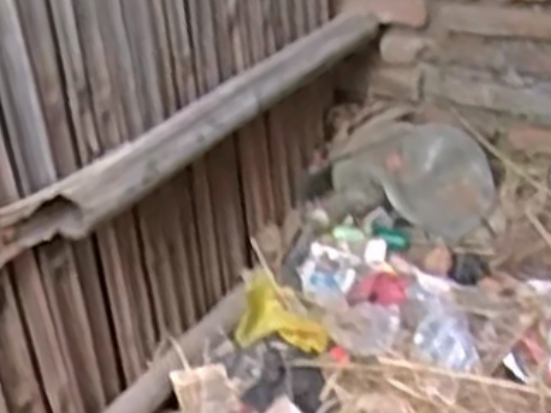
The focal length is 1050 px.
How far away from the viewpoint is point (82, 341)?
4.143ft

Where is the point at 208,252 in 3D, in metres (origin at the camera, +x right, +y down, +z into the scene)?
(-0.094, 0.065, 1.507)

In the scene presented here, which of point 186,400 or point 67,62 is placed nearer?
point 67,62

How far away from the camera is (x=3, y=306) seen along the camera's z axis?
3.757ft

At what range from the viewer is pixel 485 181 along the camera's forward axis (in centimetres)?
167.7

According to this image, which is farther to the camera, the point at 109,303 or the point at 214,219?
the point at 214,219

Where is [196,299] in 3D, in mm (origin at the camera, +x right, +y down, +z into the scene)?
(-110, 128, 1480)

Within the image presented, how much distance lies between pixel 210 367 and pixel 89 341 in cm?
16.9

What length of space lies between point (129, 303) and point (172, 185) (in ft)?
0.532

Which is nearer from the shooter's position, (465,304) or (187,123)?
(187,123)

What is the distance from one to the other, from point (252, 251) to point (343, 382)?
0.999 feet

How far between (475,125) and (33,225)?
2.904ft

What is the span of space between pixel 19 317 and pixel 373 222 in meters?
0.638

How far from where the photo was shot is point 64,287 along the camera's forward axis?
1221 mm

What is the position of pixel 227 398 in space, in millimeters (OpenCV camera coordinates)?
(-60, 241, 1349)

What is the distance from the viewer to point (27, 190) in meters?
1.147

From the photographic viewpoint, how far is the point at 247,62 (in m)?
1.502

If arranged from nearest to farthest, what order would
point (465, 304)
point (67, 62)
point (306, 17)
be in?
point (67, 62), point (465, 304), point (306, 17)

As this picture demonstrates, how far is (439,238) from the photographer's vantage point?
1635mm

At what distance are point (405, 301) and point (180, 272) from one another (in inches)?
12.22

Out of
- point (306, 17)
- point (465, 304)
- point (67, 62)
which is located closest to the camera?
point (67, 62)

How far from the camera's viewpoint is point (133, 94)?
50.77 inches

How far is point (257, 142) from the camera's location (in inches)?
61.94
